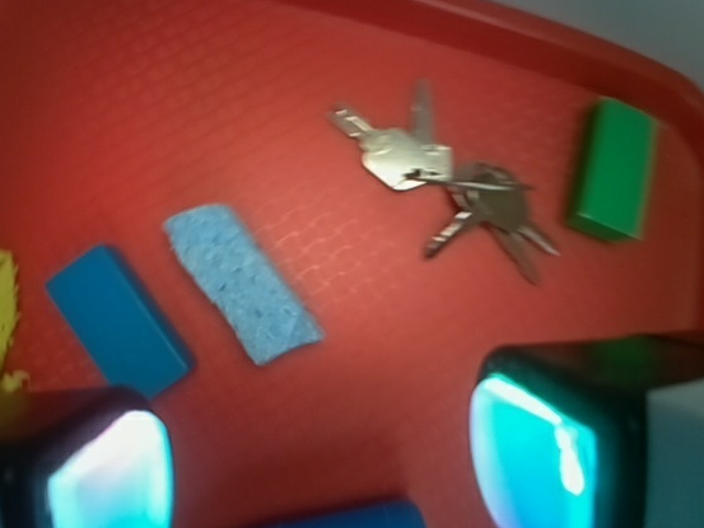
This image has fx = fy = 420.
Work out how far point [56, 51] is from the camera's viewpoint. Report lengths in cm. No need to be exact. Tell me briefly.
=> The camera is separated from point [56, 51] by 17 cm.
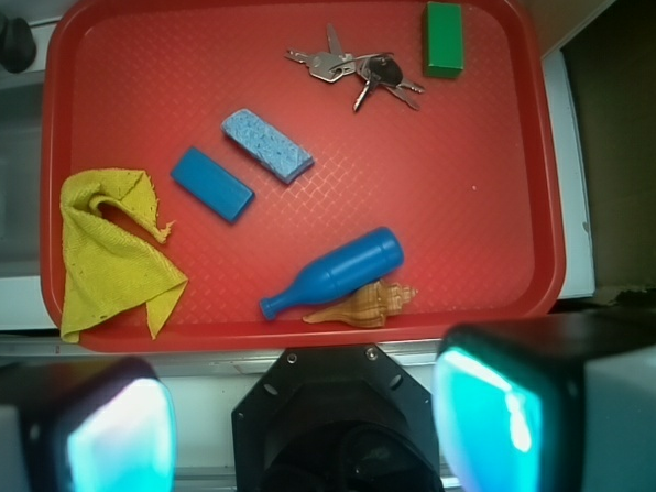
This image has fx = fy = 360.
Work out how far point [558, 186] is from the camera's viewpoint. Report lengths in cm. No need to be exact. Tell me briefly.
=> The camera is separated from point [558, 186] by 29 cm.
